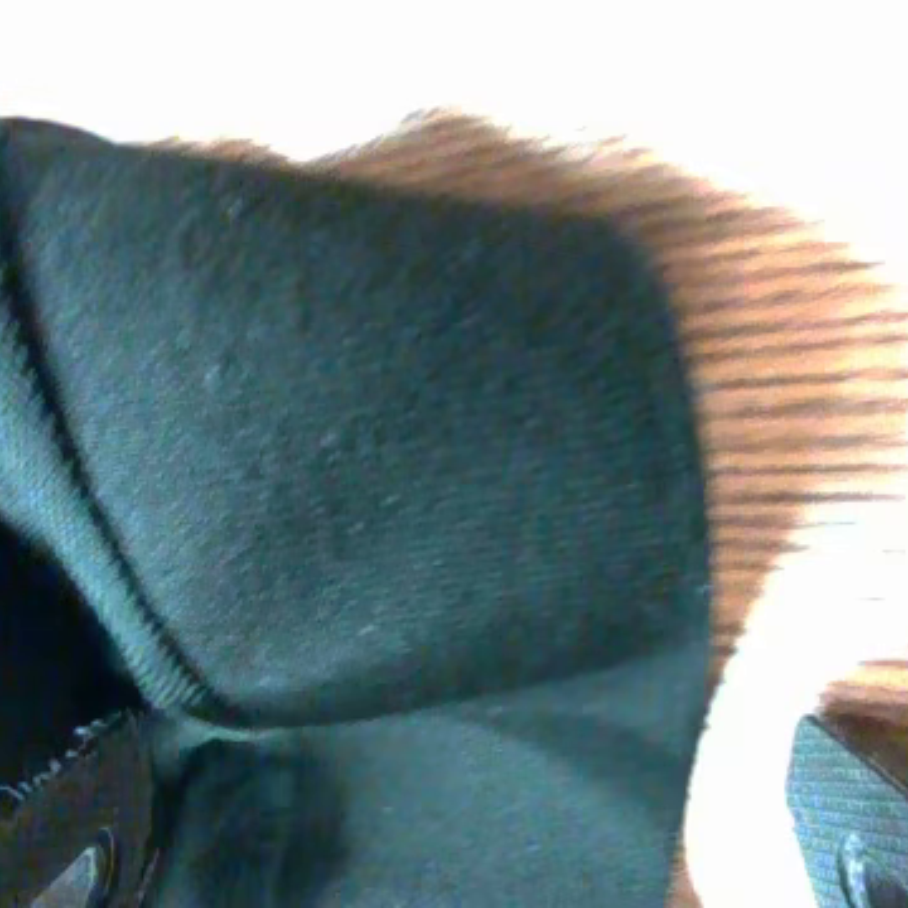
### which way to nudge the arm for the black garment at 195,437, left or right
left

